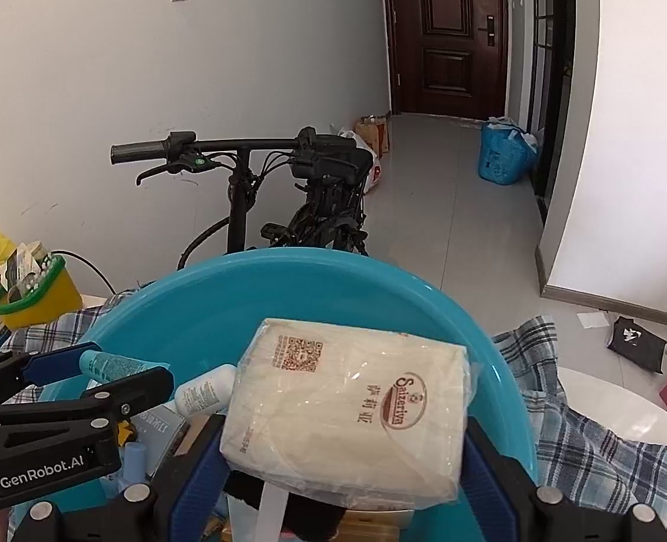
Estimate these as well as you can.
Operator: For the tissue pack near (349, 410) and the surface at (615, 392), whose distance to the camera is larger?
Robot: surface at (615, 392)
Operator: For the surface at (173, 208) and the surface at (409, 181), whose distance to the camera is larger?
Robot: surface at (409, 181)
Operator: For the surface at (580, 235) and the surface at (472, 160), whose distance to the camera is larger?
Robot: surface at (472, 160)
